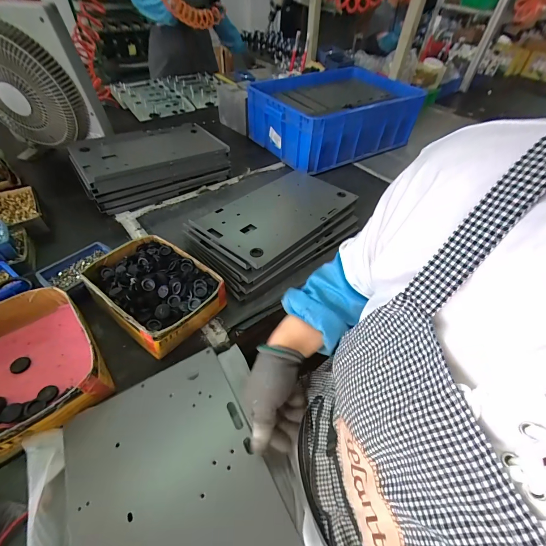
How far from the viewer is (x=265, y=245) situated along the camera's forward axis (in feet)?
2.228

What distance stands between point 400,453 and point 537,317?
0.119 m

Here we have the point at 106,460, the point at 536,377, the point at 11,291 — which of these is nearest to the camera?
the point at 536,377

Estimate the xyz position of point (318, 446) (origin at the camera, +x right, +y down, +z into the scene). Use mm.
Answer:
(56, 214, 360)

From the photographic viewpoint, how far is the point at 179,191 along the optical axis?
955mm

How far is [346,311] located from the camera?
420mm

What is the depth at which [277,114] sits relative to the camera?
112.3cm

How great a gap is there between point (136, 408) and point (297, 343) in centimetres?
25.9

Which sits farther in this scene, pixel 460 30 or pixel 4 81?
pixel 460 30

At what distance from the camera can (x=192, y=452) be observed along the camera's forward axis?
0.392 metres

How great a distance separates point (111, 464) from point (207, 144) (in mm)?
946

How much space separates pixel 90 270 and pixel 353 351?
1.868ft

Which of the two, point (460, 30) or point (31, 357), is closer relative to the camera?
point (31, 357)

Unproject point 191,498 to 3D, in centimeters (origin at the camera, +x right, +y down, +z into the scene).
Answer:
(-10.0, 27.8, 35.9)

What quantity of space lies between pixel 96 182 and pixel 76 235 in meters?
0.154

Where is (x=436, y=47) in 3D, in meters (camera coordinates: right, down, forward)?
(0.982, -1.352, 1.752)

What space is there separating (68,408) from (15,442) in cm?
6.8

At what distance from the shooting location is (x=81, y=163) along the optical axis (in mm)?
863

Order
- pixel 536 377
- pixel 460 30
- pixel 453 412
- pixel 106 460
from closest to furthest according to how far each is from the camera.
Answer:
1. pixel 536 377
2. pixel 453 412
3. pixel 106 460
4. pixel 460 30

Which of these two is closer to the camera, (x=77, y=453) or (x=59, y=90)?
(x=77, y=453)

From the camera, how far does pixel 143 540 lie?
0.338 metres

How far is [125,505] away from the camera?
36.2cm

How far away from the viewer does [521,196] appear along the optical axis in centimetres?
16.7
